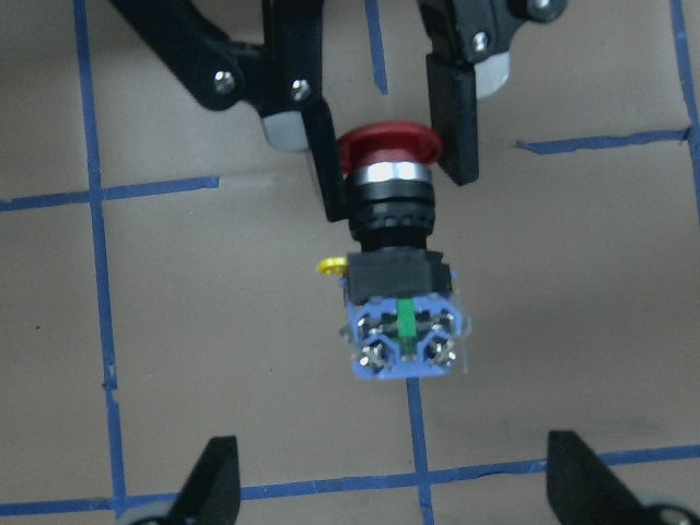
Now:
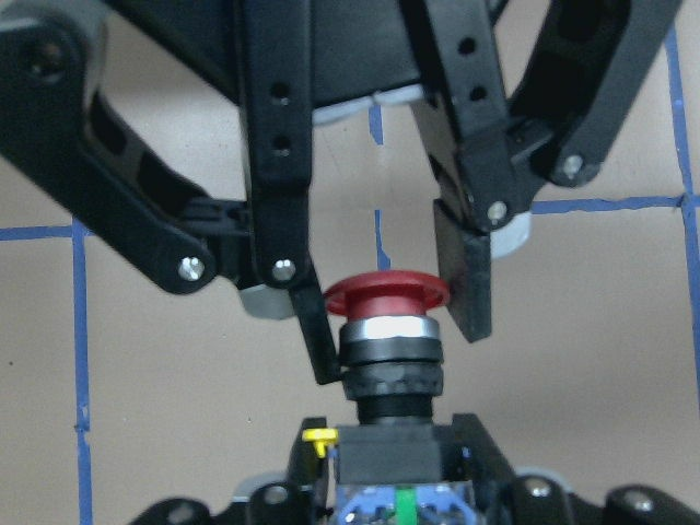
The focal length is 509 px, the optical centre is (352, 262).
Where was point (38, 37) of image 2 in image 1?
moved
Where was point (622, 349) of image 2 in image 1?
[635, 283]
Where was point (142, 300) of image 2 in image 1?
[160, 259]
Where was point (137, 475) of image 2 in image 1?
[165, 428]
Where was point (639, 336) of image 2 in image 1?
[651, 269]
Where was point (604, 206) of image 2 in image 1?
[610, 142]
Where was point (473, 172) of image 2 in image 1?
moved
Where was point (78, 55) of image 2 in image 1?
moved
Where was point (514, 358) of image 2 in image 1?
[527, 297]
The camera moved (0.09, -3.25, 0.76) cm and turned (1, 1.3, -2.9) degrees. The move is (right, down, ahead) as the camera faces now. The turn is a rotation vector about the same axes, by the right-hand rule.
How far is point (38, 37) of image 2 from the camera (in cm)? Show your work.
Same point in image 1: it moved, so can't triangulate
Depth by eye: about 8.1 cm
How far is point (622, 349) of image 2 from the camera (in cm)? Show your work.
Same point in image 1: (635, 283)
Lens distortion: small
Without the rotation = (635, 283) rotated by (-1, -1.3, 2.9) degrees = (619, 305)
Parallax in y = 305 - 349 = -44 px
Pixels from centre = 305 - 262 = 43 px
Depth = (focal length * move down - pixels from centre * move ahead) / parallax = (509 * (-3.25) - 43 * 0.76) / (-44) = (-1654.25 - 32.68) / (-44) = -1686.93 / (-44) = 38.3 cm
